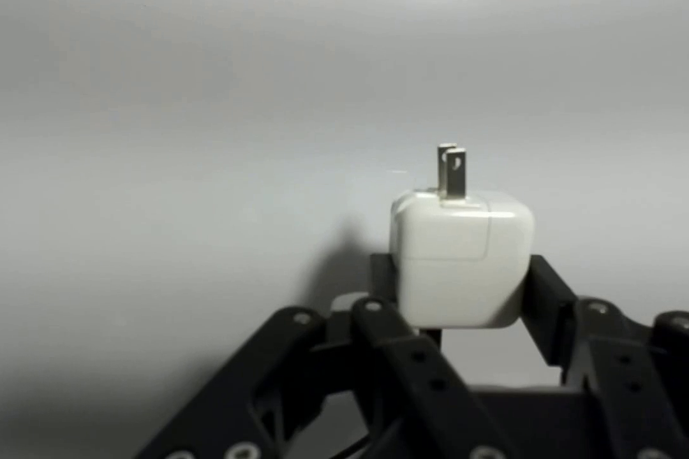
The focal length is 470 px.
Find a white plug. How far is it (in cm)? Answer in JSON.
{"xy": [462, 233], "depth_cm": 14.6}
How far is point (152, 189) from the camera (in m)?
0.220
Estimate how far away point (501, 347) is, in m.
0.268
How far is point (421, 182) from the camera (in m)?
0.242
